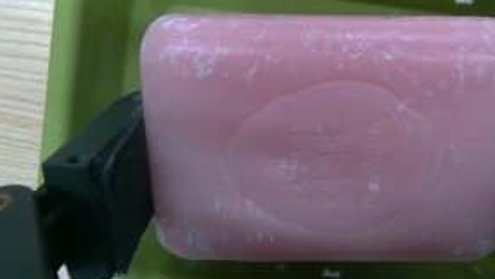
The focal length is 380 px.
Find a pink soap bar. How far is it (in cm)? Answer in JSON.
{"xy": [336, 123], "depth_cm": 6.8}
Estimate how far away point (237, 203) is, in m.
0.072
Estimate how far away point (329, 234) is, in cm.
7.3
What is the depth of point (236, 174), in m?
0.071
